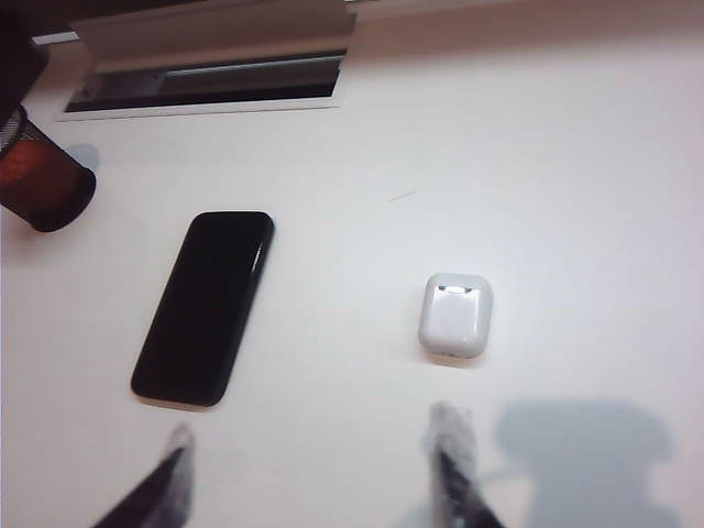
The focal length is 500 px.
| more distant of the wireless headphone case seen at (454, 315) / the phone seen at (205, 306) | The phone. |
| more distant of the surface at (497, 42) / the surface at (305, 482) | The surface at (497, 42). |
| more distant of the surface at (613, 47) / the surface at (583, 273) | The surface at (613, 47). |
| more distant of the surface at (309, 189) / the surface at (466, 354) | The surface at (309, 189). |
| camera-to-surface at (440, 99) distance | 44.6 centimeters. |
